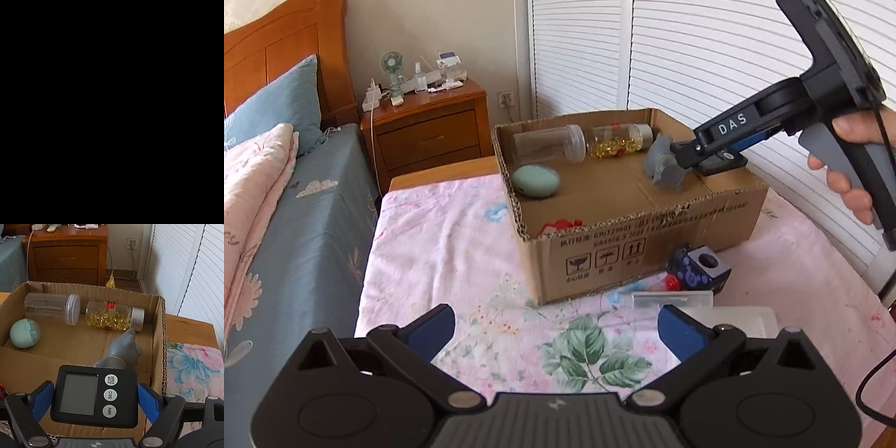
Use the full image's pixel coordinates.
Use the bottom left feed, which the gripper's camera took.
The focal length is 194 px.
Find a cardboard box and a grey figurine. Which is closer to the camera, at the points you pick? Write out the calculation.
Cardboard box: at (160, 329), depth ≈ 26.2 cm
Grey figurine: at (123, 350), depth ≈ 23.5 cm
Depths: 23.5 < 26.2
Closer: grey figurine
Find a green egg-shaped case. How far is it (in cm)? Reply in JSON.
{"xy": [25, 334], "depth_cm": 28.8}
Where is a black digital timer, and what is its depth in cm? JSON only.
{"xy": [95, 396], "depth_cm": 11.5}
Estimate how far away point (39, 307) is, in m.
0.321
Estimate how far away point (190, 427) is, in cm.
21.5
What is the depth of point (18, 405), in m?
0.079
